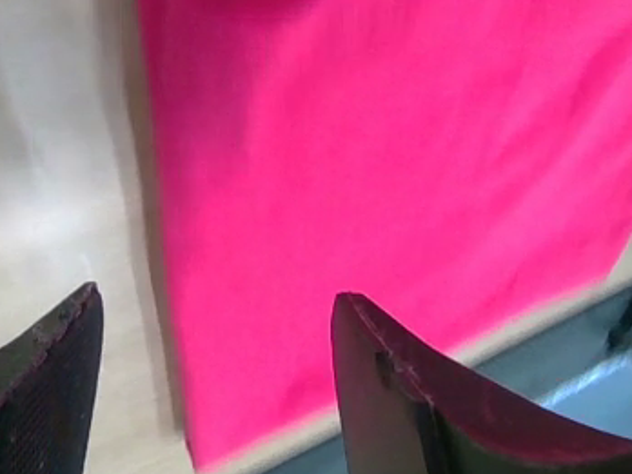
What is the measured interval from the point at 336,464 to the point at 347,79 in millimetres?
286

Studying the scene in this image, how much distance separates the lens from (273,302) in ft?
0.752

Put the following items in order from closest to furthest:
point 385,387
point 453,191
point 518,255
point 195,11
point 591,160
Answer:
point 385,387 → point 195,11 → point 453,191 → point 591,160 → point 518,255

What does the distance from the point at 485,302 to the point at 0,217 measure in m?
0.216

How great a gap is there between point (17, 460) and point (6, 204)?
0.095m

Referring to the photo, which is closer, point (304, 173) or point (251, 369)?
point (304, 173)

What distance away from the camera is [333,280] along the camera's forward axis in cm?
24.0

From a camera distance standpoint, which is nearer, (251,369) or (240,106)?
(240,106)

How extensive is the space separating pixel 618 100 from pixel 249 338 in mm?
148

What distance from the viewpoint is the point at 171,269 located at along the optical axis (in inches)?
7.70

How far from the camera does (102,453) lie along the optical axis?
268 mm

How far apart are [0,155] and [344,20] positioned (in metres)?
0.082

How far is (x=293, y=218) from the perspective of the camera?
0.203 m

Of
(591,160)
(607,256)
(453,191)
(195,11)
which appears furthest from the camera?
(607,256)

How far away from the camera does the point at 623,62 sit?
0.234m

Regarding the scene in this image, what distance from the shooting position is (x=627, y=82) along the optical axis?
24.5 cm

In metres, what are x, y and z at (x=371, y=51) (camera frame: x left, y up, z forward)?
(-0.013, 0.044, 0.172)

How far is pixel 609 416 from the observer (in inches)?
26.66

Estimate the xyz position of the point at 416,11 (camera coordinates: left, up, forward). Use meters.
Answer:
(-0.023, 0.053, 0.169)

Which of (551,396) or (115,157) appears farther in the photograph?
(551,396)

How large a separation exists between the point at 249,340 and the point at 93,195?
0.275 feet

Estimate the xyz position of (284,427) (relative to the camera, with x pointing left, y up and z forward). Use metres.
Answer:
(0.014, -0.080, 0.302)

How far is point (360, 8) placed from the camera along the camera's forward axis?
15.9cm
